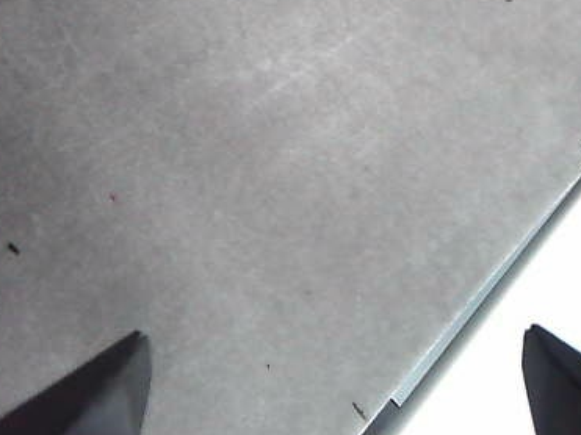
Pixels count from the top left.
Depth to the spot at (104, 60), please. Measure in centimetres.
32.5 cm
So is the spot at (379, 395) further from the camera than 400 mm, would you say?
no
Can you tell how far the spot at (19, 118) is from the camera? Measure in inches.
11.9 in
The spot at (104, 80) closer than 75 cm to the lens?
yes
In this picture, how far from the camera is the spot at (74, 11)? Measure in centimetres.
32.6 cm
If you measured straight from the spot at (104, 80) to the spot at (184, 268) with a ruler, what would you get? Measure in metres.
0.092 m
